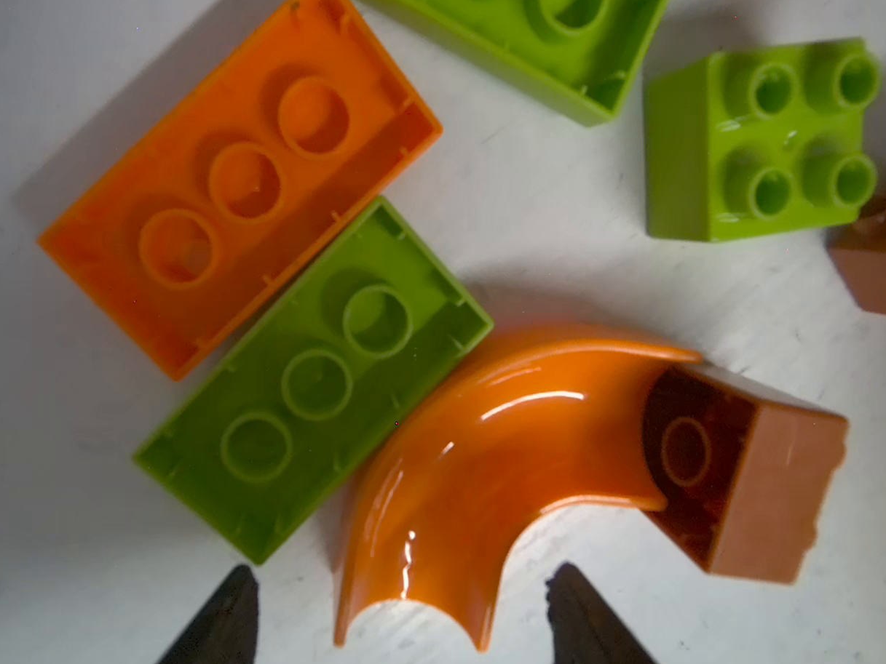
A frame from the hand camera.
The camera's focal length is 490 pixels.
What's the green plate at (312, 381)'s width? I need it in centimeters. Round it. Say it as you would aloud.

Three centimetres.

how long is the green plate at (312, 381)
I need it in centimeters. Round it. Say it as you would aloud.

Six centimetres.

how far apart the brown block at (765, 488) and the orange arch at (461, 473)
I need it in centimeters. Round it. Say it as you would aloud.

Five centimetres.

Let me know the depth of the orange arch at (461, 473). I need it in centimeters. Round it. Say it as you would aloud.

Ten centimetres.

